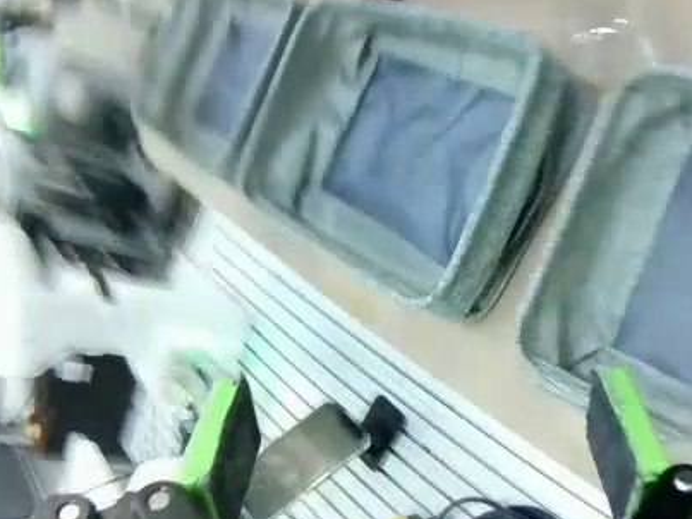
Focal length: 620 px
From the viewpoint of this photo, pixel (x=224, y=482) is one hundred seventeen millimetres away.
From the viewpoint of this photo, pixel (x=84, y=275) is eight hundred fifty-five millimetres away.
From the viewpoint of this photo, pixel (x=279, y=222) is five hundred ninety-seven millimetres away.
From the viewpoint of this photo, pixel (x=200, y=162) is eight hundred fifteen millimetres away.
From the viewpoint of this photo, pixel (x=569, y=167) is four hundred seventy-three millimetres away.
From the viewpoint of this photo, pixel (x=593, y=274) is four hundred thirty-two millimetres away.
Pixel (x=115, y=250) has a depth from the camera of two thousand three hundred thirty-six millimetres.
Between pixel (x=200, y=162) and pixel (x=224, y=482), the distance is seven hundred thirty-nine millimetres.
